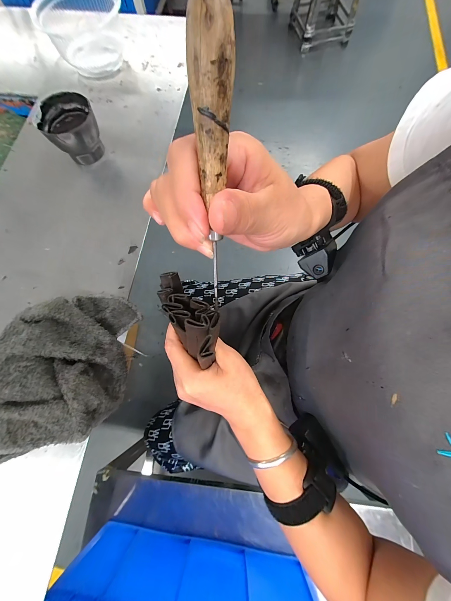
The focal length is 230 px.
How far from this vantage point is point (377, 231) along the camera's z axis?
185mm

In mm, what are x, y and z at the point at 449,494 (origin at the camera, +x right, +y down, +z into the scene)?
(114, 98, 117)

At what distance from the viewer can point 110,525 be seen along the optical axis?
51.9 centimetres

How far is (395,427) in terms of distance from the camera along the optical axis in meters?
0.14

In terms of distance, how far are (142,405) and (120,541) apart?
0.64m

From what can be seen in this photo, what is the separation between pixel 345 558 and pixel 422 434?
0.573ft

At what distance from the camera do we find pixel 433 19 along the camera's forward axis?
4.958ft

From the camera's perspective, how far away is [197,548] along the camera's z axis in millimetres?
492

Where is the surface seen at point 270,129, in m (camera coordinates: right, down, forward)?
(0.282, -1.072, 1.457)

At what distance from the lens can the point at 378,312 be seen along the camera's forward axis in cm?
16.7

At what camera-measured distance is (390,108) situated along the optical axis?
1.44 meters

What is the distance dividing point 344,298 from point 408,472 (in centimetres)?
12.3

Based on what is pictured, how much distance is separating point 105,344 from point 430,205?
11.10 inches

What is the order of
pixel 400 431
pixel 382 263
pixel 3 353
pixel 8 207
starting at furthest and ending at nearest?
1. pixel 8 207
2. pixel 3 353
3. pixel 382 263
4. pixel 400 431

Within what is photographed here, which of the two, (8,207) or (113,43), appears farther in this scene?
(113,43)

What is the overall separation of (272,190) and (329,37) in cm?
223.2

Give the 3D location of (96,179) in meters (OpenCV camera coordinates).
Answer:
(-0.166, -0.155, 0.298)

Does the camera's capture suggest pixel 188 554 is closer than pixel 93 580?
No

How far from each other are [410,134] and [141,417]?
49.01 inches

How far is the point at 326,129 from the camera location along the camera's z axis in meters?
1.50

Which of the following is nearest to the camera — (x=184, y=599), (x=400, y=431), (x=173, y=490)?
(x=400, y=431)

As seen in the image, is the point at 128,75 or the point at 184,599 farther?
the point at 184,599

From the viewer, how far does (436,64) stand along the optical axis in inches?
61.03
